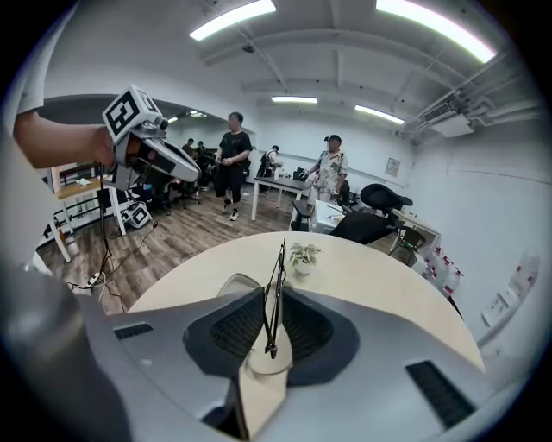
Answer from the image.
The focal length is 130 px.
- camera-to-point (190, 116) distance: 4.0 m
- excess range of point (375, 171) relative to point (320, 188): 1.3 m
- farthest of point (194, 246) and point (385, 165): point (385, 165)
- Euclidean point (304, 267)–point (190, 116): 7.0 m
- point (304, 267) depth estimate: 0.3 m
